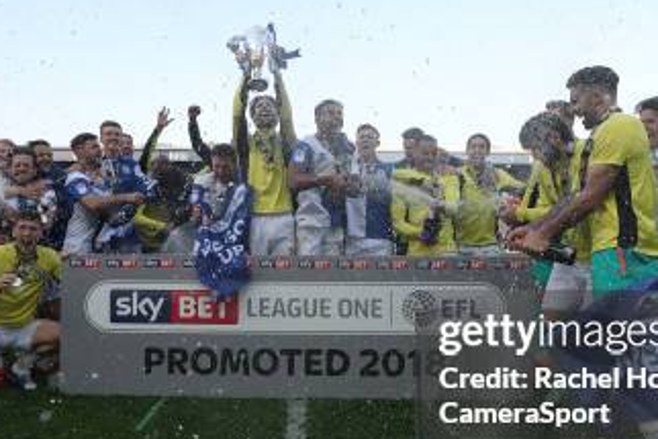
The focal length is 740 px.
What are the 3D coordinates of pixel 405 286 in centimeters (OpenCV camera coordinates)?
(55, 49, 533)

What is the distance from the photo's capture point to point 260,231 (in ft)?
20.9

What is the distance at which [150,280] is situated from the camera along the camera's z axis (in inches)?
211

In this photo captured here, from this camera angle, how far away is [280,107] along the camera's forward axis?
6517 mm

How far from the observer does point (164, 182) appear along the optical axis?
6432 mm

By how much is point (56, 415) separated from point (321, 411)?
1790 millimetres

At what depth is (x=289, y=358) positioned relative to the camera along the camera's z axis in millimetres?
5355

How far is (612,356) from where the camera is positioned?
13.2 ft

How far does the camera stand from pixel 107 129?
6726 millimetres

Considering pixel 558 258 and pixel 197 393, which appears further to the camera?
pixel 197 393

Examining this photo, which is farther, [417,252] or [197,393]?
[417,252]

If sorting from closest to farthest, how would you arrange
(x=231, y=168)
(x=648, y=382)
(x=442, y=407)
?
(x=648, y=382) → (x=442, y=407) → (x=231, y=168)

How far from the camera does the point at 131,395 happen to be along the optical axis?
5.39 metres

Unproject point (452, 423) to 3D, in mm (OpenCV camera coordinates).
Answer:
(762, 1267, 4586)

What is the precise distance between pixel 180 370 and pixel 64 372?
0.90 m

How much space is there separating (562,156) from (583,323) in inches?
44.8

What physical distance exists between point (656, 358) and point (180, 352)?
3165 millimetres

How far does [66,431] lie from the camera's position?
449cm

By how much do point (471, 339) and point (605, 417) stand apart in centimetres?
115

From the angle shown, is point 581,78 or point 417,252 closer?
point 581,78

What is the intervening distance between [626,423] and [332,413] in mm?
1841

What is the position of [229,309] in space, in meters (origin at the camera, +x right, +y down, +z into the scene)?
(-0.72, 0.65, 5.31)

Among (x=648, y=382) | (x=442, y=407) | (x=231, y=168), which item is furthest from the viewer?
(x=231, y=168)
